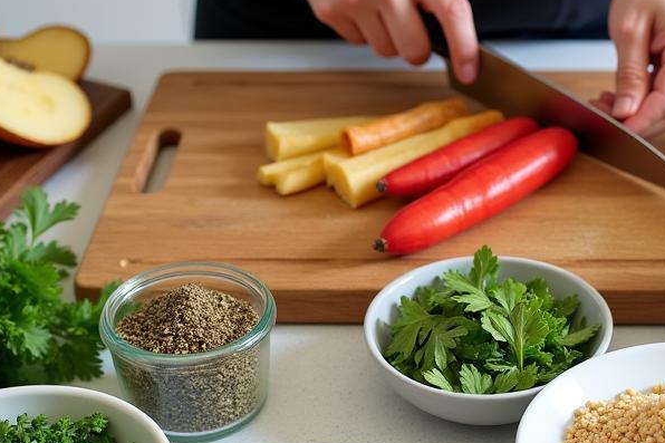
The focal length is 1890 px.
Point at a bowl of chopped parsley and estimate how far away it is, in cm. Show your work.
Position in the image: (482, 333)
Endpoints: (368, 348), (610, 317)
Apparent size = sqrt((610 - 368)**2 + (348 - 317)**2) = 244 px
Real size ~ 13.4 cm
Depth = focal length * real size / apparent size = 1890 * 13.4 / 244 = 103.8 cm
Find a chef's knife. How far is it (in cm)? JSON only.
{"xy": [564, 112], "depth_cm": 123.1}
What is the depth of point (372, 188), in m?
1.187
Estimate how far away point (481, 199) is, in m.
1.161
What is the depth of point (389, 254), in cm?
114.2
